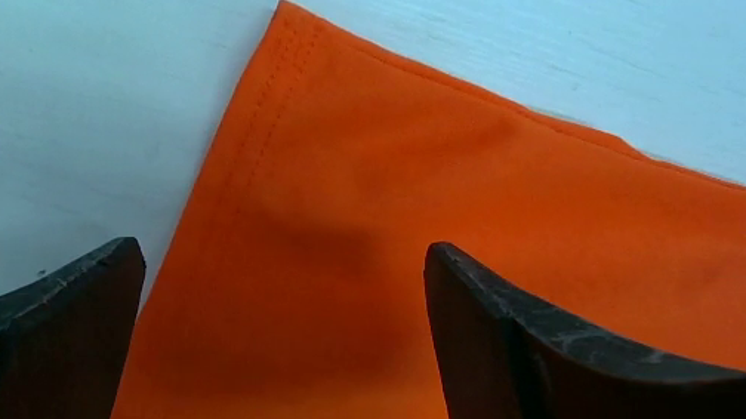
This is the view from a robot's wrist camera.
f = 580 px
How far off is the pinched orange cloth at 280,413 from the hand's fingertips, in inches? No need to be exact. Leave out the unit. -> 2
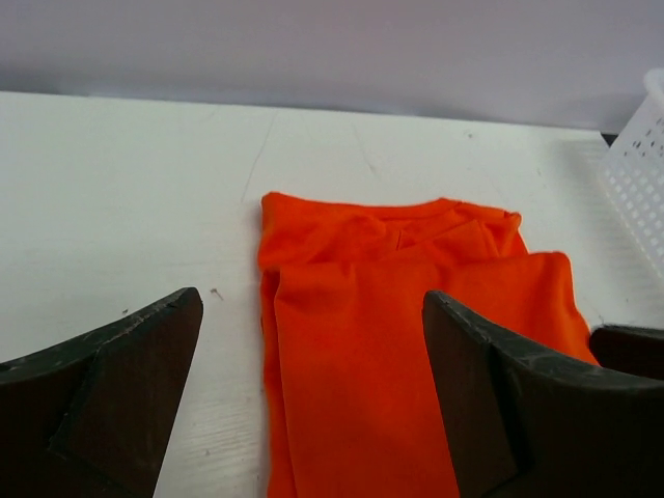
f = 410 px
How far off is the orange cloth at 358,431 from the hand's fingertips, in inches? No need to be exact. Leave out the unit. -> 4
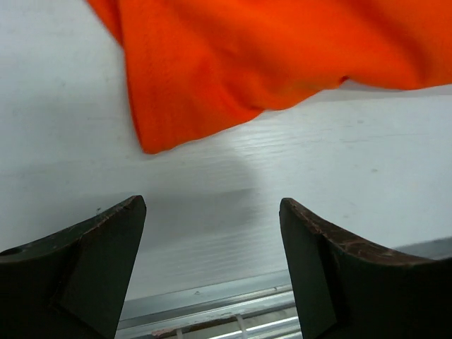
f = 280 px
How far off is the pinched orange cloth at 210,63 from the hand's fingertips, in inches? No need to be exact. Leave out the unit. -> 3
